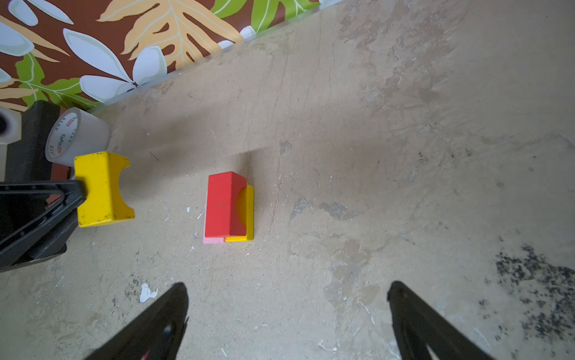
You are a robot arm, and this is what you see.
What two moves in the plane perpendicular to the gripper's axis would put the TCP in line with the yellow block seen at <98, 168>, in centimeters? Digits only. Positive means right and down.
(-16.5, -1.5)
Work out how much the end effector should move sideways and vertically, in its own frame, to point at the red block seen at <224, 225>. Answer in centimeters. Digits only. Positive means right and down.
(-5.8, 3.8)
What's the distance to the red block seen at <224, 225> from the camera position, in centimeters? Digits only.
19.5
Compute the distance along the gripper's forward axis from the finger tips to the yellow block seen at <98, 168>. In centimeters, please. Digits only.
10.5
